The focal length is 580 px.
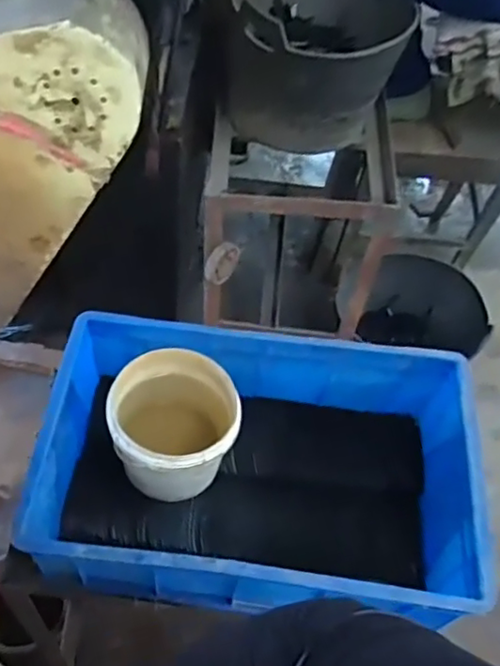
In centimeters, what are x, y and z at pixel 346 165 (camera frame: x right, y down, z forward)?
(23.4, -40.5, 170.5)

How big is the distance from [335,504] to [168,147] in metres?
0.798

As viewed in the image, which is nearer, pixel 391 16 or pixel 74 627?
pixel 74 627

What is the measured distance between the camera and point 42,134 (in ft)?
3.588

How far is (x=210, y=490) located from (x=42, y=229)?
0.721m

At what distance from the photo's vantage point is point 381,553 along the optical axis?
2.499ft

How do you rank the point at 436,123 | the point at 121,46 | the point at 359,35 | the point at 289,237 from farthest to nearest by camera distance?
the point at 289,237 → the point at 436,123 → the point at 359,35 → the point at 121,46

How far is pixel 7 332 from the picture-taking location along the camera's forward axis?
1610 millimetres

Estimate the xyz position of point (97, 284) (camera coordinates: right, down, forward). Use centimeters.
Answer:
(-45.6, -13.2, 175.4)

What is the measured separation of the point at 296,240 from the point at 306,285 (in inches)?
7.77

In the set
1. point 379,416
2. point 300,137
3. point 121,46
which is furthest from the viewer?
point 300,137

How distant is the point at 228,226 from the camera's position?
2.022 m

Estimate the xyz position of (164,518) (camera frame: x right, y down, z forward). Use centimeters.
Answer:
(-11.4, 25.4, 75.5)

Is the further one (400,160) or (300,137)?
(400,160)

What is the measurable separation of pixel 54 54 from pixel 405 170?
3.773 ft

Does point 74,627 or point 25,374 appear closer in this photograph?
point 74,627

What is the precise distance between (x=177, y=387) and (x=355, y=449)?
289mm

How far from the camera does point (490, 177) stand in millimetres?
1692

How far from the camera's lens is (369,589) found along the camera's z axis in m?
0.610

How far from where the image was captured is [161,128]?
4.022 ft

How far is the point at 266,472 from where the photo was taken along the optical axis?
82.7 cm

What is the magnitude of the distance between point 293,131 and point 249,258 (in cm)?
72.4

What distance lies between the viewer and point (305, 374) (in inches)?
33.34
